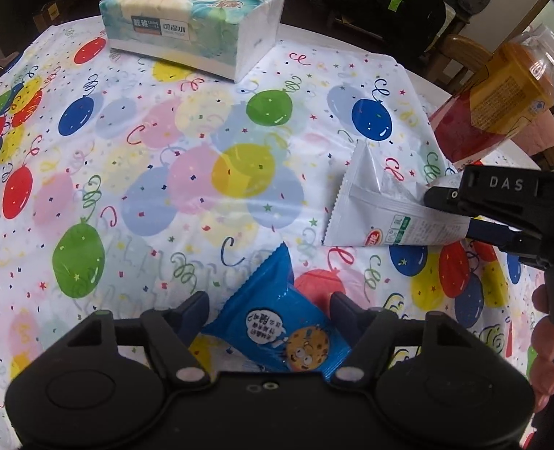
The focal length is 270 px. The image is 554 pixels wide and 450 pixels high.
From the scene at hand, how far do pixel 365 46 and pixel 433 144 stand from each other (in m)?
1.586

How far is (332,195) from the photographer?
7.74 inches

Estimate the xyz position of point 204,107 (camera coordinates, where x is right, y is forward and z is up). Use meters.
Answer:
(-0.059, 0.202, 0.096)

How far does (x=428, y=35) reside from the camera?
42.19 inches

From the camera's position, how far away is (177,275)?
6.33 inches

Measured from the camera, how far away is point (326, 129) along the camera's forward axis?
21.5cm

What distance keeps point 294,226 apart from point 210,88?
0.463ft

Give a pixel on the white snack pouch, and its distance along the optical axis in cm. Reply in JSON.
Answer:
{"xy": [378, 212], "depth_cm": 16.9}

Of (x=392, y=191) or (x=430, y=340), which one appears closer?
(x=430, y=340)

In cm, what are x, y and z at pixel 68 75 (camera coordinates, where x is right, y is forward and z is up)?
(-22.5, 19.3, 16.5)

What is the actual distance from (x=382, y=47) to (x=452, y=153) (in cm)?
161.2

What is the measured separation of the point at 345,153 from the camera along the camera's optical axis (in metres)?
0.211

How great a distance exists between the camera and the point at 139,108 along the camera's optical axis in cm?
19.3

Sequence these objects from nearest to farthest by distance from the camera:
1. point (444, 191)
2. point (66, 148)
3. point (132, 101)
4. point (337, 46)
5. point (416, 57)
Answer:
point (444, 191) < point (66, 148) < point (132, 101) < point (337, 46) < point (416, 57)

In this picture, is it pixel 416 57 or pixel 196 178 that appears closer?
pixel 196 178

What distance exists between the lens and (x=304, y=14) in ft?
4.568

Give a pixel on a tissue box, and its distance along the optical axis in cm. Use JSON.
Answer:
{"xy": [190, 27], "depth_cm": 16.3}

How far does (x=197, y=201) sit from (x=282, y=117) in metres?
0.099

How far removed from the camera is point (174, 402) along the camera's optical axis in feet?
0.159
